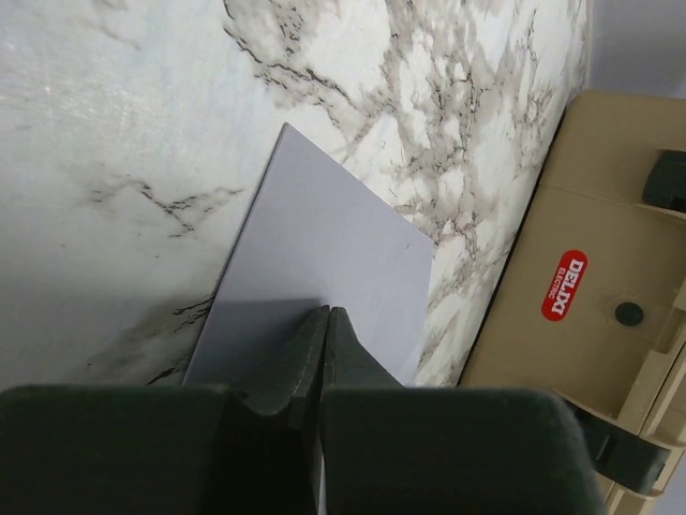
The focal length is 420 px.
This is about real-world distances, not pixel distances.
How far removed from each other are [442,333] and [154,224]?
11.37 inches

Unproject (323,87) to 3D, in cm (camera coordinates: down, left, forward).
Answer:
(-4.6, 0.6, 11.0)

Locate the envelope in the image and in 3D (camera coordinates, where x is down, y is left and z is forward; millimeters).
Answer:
(332, 252), at (-3, 5, 143)

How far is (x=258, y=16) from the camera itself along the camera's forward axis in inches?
3.35

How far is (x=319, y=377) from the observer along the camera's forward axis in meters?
0.094

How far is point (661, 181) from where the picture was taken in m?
0.381

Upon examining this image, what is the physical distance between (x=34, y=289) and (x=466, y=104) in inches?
7.52

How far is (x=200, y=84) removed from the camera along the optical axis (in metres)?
0.080

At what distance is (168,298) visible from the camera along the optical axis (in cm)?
9.2

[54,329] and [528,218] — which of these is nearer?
[54,329]

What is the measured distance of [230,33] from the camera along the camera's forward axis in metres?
0.081

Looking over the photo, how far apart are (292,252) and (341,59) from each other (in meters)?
0.055

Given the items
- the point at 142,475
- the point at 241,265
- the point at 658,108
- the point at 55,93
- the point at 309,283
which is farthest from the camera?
the point at 658,108

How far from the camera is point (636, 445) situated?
0.393 meters

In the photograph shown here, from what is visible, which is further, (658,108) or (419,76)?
(658,108)

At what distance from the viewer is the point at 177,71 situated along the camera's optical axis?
7.5 centimetres

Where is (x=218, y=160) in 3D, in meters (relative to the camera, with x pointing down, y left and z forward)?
(-0.022, 0.027, 0.090)

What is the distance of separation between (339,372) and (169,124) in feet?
0.191
